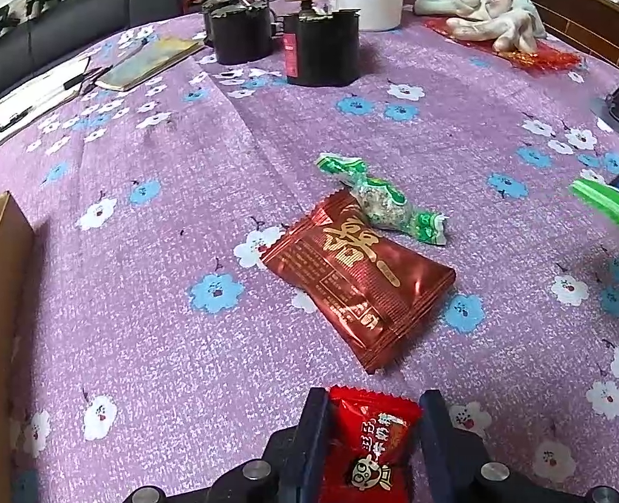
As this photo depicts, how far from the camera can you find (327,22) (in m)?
0.229

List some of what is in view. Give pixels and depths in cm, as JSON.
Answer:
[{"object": "red candy", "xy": [370, 454], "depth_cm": 10.1}]

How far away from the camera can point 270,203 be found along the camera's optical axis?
0.189 m

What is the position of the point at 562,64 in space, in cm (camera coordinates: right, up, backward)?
(26.0, 22.0, -30.2)

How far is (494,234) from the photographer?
16.8 cm

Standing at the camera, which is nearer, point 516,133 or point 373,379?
point 373,379

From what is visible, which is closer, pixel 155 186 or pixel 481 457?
pixel 481 457

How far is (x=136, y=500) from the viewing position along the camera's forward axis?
6.2 cm

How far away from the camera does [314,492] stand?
0.075m

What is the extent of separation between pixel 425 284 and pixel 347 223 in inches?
1.56

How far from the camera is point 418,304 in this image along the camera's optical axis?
0.421ft

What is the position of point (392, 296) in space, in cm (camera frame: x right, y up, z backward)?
(2.9, -1.6, -12.9)

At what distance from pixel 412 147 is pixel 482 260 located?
8.9 cm

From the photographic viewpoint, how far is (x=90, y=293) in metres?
0.163

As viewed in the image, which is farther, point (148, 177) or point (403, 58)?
point (403, 58)

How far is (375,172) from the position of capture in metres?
0.200

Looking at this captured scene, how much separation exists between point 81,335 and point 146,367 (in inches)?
1.71

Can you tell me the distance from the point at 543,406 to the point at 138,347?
0.543ft
